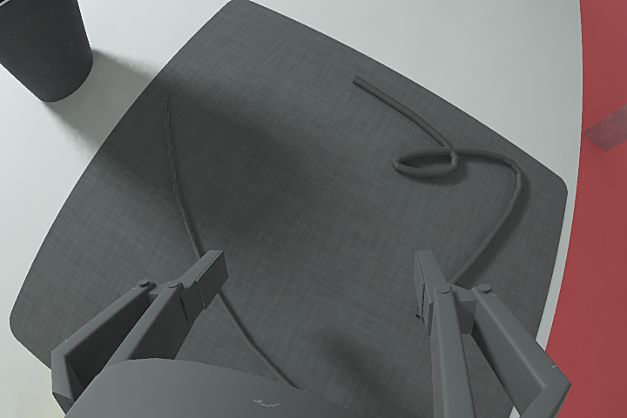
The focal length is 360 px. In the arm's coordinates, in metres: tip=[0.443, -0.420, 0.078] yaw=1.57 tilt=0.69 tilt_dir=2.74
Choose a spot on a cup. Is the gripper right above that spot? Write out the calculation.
Cup: pixel (44, 46)
Going straight down, the gripper lands at: (303, 277)
Gap right in the image ≈ -0.182 m
Gap up in the image ≈ 0.115 m
Image right, in the arm's axes = (cos(yaw), sin(yaw)) = (cos(1.57), sin(1.57)) = (0.001, 1.000)
Image up, in the arm's axes = (-sin(yaw), cos(yaw)) = (-1.000, 0.001)
Move = gap right × image right + gap up × image up = -0.182 × (0.001, 1.000) + 0.115 × (-1.000, 0.001) = (-0.115, -0.182) m
Goal = tip + move = (0.443, -0.420) + (-0.115, -0.182) = (0.328, -0.602) m
Length of the move = √((-0.115)² + (-0.182)²) = 0.215 m
Lined up (within 0.02 m)? 0.215 ≥ 0.02, so no
